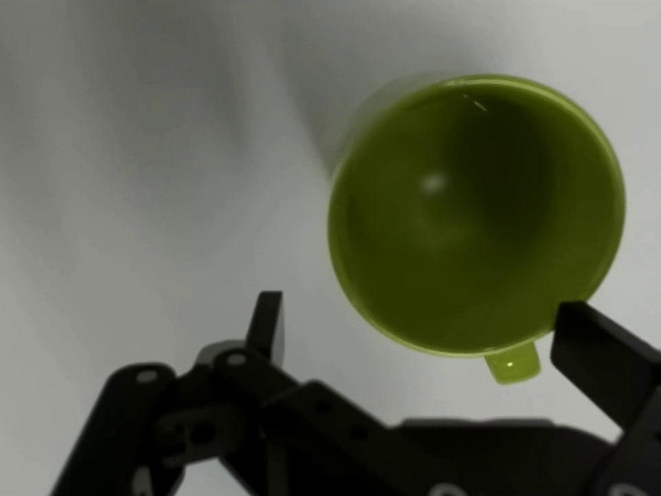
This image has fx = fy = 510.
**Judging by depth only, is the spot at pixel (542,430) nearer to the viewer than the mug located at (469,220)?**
yes

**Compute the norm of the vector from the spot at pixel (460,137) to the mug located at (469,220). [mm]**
39

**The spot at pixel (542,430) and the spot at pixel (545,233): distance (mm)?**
110

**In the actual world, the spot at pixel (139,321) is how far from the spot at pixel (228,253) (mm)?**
64

